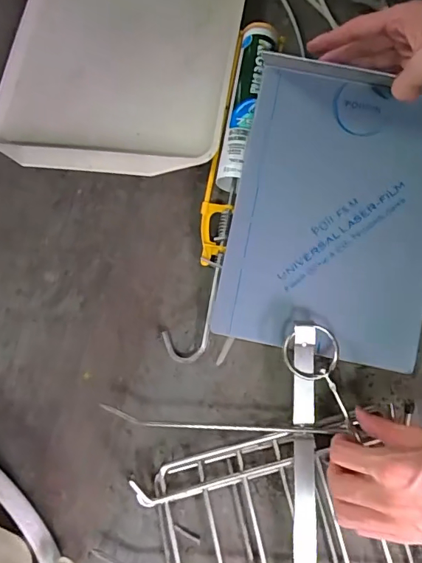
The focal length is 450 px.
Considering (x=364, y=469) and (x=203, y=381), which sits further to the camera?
(x=203, y=381)

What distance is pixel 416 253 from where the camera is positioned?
0.483 metres

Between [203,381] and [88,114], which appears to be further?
[88,114]

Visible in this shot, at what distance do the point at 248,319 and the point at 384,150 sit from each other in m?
0.235

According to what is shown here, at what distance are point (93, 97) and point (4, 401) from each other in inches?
15.04

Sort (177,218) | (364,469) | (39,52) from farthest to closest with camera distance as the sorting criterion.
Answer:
(39,52), (177,218), (364,469)

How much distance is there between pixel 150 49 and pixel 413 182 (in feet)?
1.272

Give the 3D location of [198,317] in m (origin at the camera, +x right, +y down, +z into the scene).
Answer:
(-0.013, 0.039, 0.512)

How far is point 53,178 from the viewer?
565 millimetres

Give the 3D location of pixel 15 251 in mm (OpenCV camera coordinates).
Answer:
(-231, -37, 550)

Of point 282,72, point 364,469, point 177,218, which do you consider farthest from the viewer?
point 177,218

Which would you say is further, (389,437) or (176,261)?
(176,261)

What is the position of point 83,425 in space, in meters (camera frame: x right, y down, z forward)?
(-0.130, 0.146, 0.491)

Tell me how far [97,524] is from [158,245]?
0.954 feet

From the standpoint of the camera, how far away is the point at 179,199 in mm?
553

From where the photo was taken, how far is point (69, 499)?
48.4cm

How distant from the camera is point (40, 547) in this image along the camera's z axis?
461 millimetres

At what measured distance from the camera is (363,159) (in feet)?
1.572

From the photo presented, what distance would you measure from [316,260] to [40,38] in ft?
1.578

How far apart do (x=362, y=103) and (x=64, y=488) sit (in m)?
0.512

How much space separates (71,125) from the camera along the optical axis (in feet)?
1.913

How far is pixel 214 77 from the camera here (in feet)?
1.851

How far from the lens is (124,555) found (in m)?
0.466
